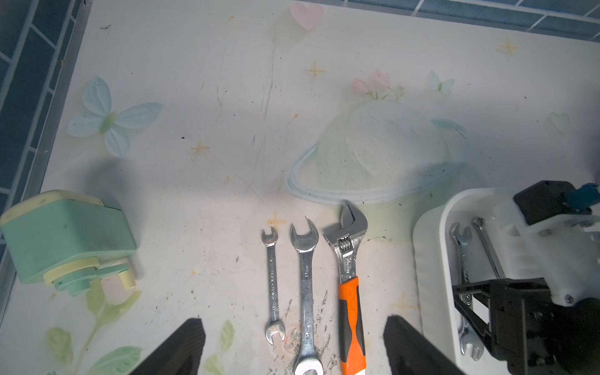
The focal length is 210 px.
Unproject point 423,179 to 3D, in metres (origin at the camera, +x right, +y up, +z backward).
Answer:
(0.181, 0.026, -0.292)

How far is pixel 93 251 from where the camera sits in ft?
0.616

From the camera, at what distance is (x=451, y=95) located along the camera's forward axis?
32.1 cm

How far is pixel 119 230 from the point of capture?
0.231 metres

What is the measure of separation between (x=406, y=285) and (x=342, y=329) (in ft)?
0.317

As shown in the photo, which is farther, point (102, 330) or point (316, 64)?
point (316, 64)

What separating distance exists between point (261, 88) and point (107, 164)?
22.1 centimetres

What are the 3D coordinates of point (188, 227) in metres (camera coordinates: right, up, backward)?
(-0.130, -0.033, -0.260)

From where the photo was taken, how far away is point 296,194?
277 millimetres

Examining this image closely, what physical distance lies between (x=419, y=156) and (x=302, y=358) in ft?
0.950

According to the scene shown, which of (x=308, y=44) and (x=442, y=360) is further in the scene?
(x=308, y=44)

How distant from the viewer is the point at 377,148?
29.6 centimetres

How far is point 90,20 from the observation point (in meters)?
0.307

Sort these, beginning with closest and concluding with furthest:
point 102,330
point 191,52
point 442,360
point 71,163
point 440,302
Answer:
point 442,360 → point 440,302 → point 102,330 → point 71,163 → point 191,52

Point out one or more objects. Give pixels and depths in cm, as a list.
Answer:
- orange-handled adjustable wrench [348, 276]: 25.3 cm

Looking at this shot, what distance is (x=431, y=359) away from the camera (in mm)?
65

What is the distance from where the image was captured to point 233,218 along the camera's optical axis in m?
0.266

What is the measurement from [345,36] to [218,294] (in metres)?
0.392
